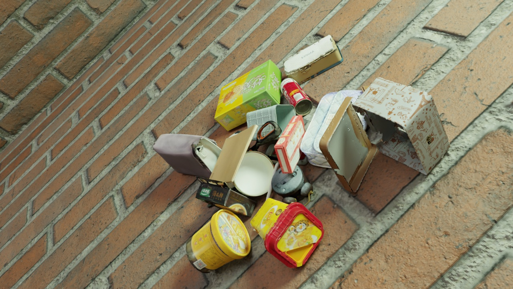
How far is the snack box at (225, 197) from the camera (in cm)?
91.8
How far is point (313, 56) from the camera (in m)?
1.073
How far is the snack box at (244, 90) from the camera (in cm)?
115.4
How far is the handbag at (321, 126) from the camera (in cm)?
87.6
